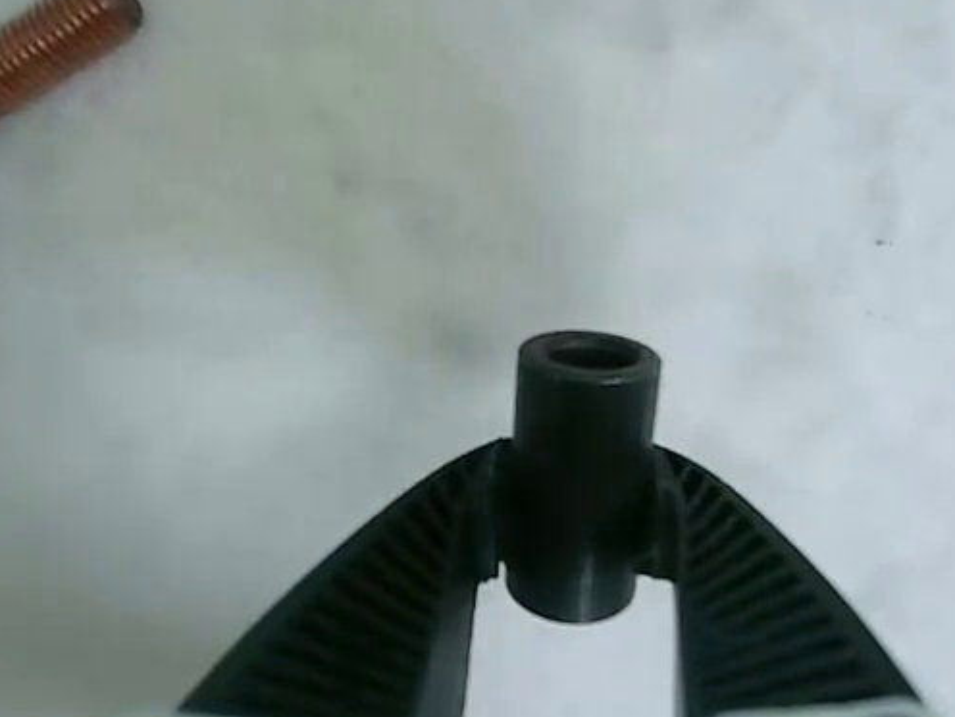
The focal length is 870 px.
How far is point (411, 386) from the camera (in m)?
0.149
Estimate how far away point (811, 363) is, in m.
0.148
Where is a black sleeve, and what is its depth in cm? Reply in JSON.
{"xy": [586, 403], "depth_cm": 11.1}
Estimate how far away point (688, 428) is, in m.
0.152
